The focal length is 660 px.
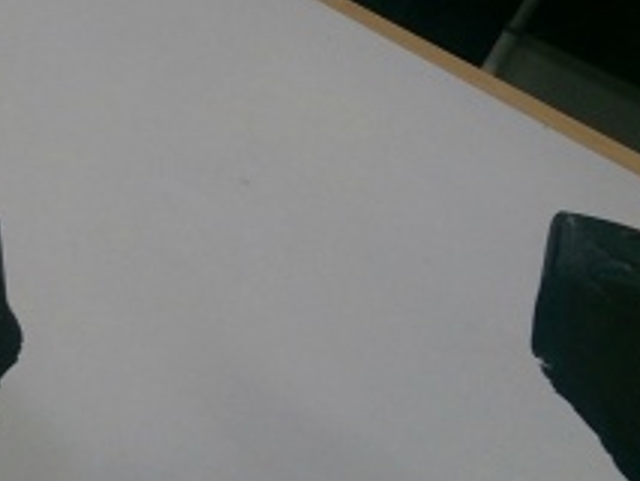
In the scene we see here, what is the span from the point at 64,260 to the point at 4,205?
0.099 feet

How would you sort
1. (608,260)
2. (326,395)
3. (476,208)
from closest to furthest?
(608,260) < (326,395) < (476,208)

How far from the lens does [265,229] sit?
24.7cm

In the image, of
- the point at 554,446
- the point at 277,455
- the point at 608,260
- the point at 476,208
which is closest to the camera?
the point at 608,260

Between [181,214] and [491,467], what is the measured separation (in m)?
0.128

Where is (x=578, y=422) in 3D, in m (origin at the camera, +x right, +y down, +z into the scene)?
(0.084, 0.060, 0.236)

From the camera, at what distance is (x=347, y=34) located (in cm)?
43.6

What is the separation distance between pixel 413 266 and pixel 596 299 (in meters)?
0.177

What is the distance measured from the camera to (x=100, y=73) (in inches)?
11.15

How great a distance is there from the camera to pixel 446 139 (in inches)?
14.37

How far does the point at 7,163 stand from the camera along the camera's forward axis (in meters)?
0.216

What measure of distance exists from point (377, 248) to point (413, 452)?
0.294ft

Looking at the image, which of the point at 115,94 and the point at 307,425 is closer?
the point at 307,425

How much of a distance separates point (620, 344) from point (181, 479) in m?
0.113

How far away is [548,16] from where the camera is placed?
164.0 cm

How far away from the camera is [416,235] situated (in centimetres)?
28.3

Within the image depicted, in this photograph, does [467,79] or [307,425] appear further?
[467,79]

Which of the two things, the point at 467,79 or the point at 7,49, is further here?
the point at 467,79

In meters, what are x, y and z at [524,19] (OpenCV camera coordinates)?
(0.474, -0.524, 1.609)

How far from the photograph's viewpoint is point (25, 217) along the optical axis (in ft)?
0.659

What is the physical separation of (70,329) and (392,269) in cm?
12.7

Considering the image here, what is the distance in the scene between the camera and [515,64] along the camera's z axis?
67.56 inches

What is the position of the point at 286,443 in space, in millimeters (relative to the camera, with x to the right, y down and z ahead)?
(-10, 55, 182)
